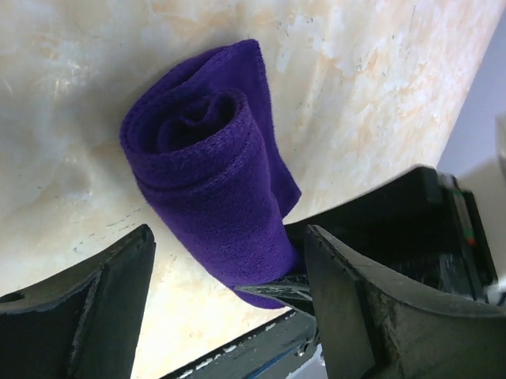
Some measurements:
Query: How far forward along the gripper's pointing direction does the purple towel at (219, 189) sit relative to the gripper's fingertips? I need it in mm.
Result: 6 mm
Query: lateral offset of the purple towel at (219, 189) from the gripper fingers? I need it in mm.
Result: Left: 4 mm
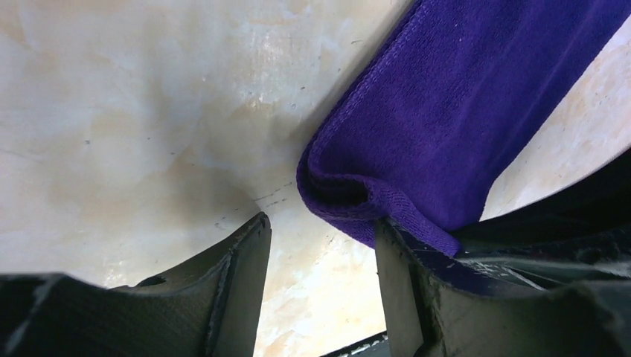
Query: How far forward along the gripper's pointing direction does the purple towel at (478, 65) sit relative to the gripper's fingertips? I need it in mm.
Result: 71 mm
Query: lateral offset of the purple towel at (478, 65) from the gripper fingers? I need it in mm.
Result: Right: 82 mm
